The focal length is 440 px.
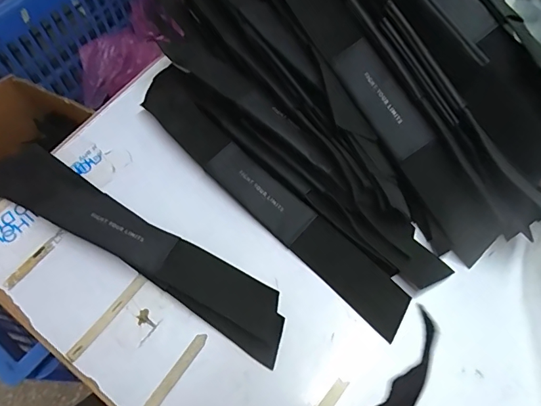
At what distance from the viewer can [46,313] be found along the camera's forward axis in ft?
1.257

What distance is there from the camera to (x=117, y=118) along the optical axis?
43.9 cm

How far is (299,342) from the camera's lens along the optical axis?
340 millimetres

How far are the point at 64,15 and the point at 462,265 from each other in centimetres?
106.3

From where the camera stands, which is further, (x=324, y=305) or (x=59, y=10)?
(x=59, y=10)

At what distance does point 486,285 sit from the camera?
0.359m

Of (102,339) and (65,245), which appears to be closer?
(102,339)

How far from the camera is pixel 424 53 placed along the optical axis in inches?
14.04

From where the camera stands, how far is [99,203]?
14.90 inches

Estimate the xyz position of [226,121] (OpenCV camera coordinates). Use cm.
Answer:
(-4.0, -7.4, 39.9)

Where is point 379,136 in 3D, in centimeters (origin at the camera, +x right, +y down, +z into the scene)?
(9.1, -5.5, 36.2)

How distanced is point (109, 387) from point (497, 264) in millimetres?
326

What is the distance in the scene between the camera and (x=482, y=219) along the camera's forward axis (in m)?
0.362

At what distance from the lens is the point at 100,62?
1063mm

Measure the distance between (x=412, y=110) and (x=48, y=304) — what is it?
35.2cm

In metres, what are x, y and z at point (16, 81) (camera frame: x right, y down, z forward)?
(-0.464, -0.222, 0.804)

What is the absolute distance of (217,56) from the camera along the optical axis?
1.412ft

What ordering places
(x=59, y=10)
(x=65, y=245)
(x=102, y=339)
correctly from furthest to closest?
(x=59, y=10) → (x=65, y=245) → (x=102, y=339)

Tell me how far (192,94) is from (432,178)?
23.1cm

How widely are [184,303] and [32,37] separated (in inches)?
33.89

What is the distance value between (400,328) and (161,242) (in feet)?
0.668

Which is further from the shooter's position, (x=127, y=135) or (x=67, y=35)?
(x=67, y=35)

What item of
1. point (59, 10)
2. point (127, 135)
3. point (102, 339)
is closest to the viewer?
point (102, 339)
